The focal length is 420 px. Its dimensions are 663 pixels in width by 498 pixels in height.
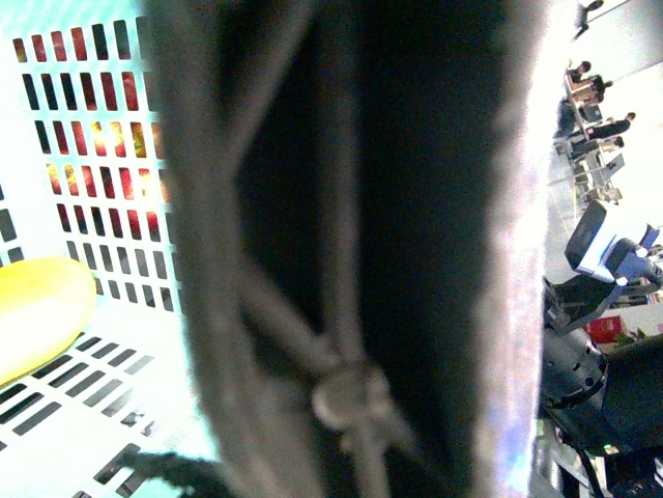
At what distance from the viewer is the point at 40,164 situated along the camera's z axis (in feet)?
0.984

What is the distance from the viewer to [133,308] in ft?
1.022

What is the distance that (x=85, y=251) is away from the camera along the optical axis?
318mm

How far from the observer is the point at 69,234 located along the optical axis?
1.032ft

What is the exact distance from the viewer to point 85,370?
0.901 ft

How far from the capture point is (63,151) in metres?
0.291
